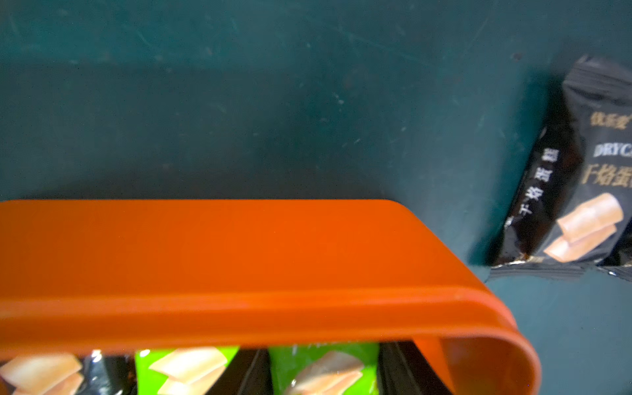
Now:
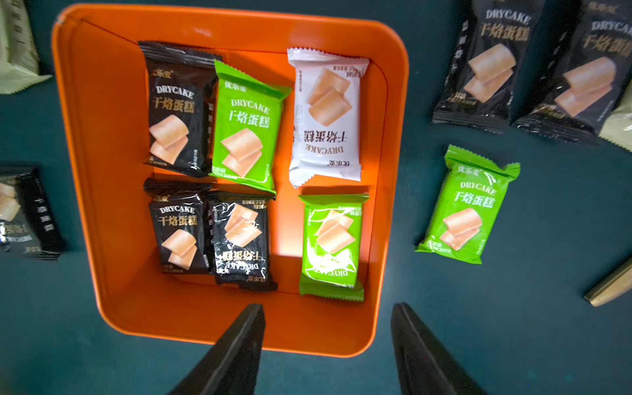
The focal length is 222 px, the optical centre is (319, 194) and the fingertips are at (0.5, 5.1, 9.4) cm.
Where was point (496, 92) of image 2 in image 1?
[585, 253]
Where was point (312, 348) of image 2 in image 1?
out of view
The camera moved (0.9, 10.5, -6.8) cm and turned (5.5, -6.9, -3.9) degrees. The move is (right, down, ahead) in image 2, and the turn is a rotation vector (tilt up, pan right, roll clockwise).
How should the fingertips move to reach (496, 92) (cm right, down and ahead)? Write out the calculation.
Same point in image 1: (585, 253)
Lens distortion: small
With the camera's turn undone = (585, 253) rotated by (-5.5, 6.9, 3.9) degrees = (668, 313)
Disparity in y = 313 - 92 = 221 px
Pixels from centre = 313 - 194 = 119 px
Depth = (focal length × move down - pixels from centre × move ahead) / disparity = (222 × 10.5 - 119 × (-6.8)) / 221 = (2331 - (-809.2)) / 221 = 3140.2 / 221 = 14.2 cm
Right of the camera ≈ 11.4 cm
Down from the camera ≈ -6.1 cm
From the fingertips = (right, down, depth) - fingertips = (11.4, -6.1, 14.2) - (0.5, 5.1, 9.4) = (10.9, -11.2, 4.8) cm
Between the fingers? no
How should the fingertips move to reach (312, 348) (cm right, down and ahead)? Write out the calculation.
Same point in image 1: out of view, so can't triangulate
Depth ≈ 15.3 cm
Right of the camera ≈ -0.4 cm
Down from the camera ≈ 9.9 cm
From the fingertips = (right, down, depth) - fingertips = (-0.4, 9.9, 15.3) - (0.5, 5.1, 9.4) = (-0.9, 4.8, 5.9) cm
Between the fingers? no
